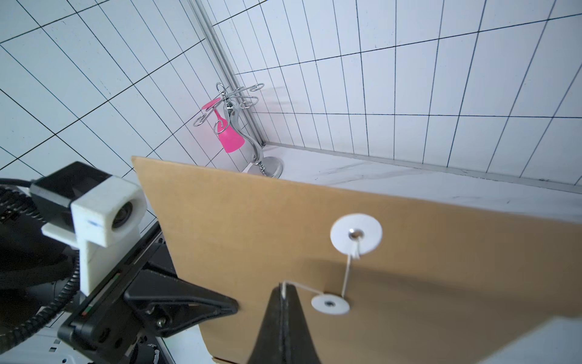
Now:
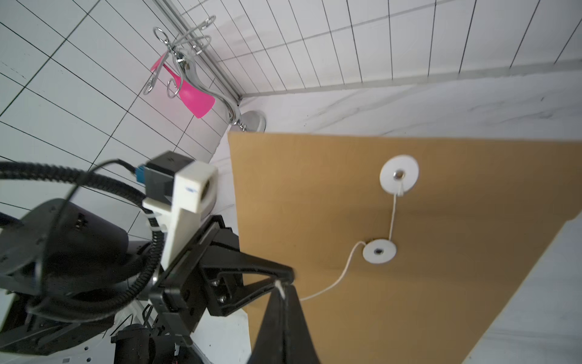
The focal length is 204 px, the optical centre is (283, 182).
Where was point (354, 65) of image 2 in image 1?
[364, 141]
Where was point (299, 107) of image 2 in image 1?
[313, 163]
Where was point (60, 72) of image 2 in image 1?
[136, 96]
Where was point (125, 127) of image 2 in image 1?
[167, 146]
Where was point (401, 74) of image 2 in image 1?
[401, 157]
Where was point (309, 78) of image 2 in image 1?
[325, 142]
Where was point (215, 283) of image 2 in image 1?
moved
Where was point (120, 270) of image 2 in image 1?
moved
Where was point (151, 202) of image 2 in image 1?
moved
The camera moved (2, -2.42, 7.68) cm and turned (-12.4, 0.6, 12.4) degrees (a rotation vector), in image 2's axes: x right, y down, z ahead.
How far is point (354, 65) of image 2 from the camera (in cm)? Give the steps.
Match in image 1: (364, 141)
Lens distortion: small, but non-square pixels can throw off triangulation
Estimated depth ≈ 53.4 cm
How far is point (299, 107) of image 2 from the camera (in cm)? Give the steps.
Match in image 1: (313, 163)
Lens distortion: small
With the camera's turn undone = (313, 163) rotated by (12.4, -0.6, -12.4) degrees = (302, 111)
Shift in y = 111 − 107 = 4 px, too small to triangulate
Estimated depth ≈ 67.7 cm
